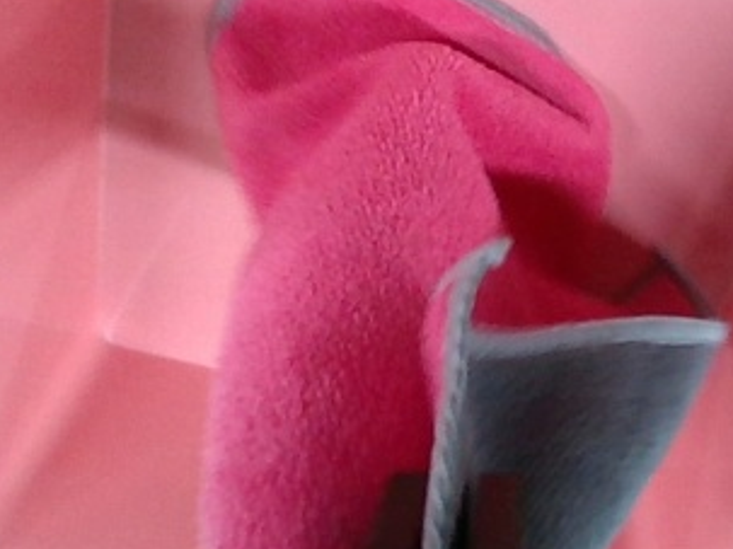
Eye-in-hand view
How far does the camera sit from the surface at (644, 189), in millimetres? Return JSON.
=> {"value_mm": 303}
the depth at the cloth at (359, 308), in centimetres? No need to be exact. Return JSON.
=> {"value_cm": 19}
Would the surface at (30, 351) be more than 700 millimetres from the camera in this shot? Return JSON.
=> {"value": false}
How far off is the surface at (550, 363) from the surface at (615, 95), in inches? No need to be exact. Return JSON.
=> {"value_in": 5}
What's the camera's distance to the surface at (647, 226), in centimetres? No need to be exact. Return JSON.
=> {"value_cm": 31}
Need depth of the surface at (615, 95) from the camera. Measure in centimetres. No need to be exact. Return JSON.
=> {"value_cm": 28}
